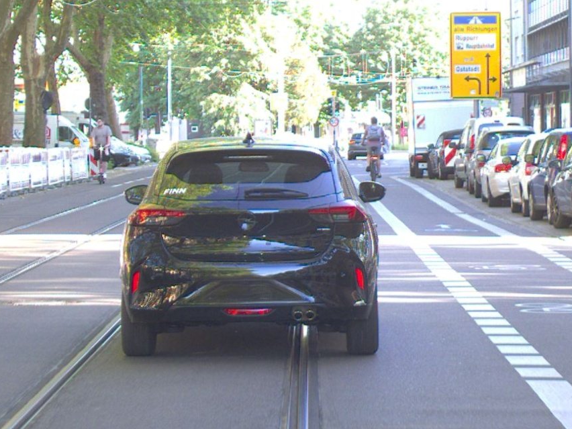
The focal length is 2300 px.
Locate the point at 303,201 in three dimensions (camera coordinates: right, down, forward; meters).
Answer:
(0.11, -0.08, 14.41)

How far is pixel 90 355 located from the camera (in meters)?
15.2

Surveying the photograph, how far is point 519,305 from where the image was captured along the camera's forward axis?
1919 cm

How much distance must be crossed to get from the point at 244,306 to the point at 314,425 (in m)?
2.23

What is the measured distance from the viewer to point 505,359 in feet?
49.0

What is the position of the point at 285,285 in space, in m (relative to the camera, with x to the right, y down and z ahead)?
(0.00, 0.44, 14.19)

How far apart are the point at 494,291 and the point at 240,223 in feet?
22.1

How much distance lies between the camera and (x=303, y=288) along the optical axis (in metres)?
14.3

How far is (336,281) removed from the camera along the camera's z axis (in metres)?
14.3

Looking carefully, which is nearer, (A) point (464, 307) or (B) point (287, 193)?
(B) point (287, 193)

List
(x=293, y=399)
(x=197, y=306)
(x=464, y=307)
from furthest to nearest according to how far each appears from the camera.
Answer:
(x=464, y=307)
(x=197, y=306)
(x=293, y=399)

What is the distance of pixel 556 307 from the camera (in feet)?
62.2

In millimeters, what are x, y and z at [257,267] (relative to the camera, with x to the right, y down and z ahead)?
(-178, 327, 14335)

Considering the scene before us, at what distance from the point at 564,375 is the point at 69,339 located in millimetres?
4026

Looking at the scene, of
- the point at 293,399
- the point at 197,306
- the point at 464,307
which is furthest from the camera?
the point at 464,307

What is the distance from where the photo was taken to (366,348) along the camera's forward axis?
1478 centimetres

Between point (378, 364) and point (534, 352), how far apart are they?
1349mm

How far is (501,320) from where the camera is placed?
1777 cm

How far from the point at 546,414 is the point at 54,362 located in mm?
3920

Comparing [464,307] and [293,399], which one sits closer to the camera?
[293,399]

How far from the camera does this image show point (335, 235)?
1440 centimetres

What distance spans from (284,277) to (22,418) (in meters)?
2.63
